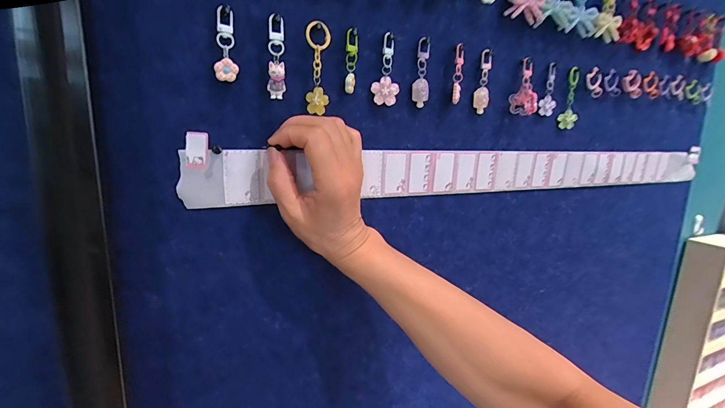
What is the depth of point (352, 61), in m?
0.332
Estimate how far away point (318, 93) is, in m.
0.318
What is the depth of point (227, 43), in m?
0.289
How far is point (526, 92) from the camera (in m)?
0.416
